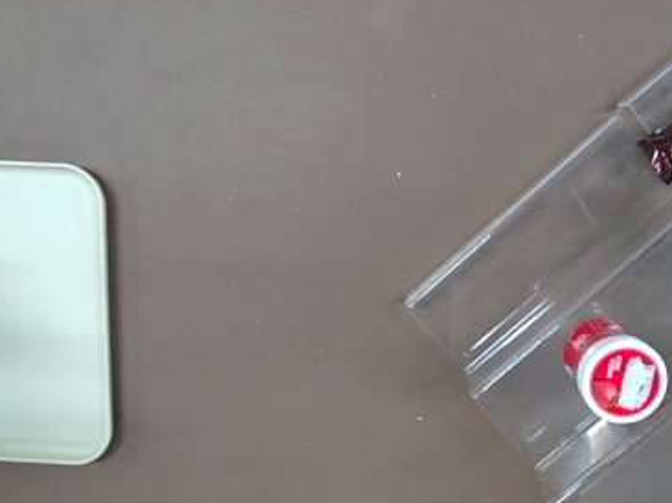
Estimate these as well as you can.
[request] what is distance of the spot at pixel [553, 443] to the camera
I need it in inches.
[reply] 22.4 inches.
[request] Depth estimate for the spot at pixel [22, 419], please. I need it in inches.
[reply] 26.6 inches.
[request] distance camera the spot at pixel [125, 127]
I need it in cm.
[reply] 63.7 centimetres.
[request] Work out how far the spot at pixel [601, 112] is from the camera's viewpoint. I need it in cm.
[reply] 56.6 centimetres.
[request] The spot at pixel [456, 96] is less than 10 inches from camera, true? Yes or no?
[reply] No.
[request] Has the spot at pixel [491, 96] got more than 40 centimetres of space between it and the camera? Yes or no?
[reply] Yes.
